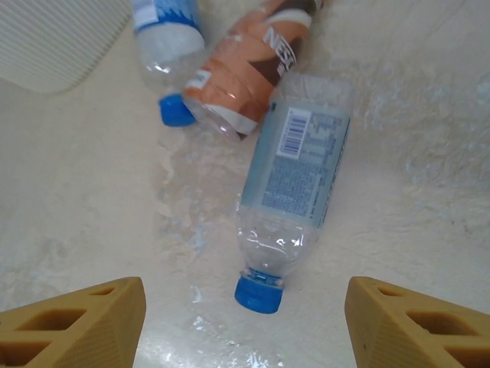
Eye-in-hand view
1. Which direction, left or right, would the blue cap @ (x=176, y=114) travel in this view if relocated farther from the gripper on the same side?
Left
2. Measuring the blue cap @ (x=176, y=114)'s sideways offset from the gripper along the camera's left-to-right axis, is it positive or negative?
Negative
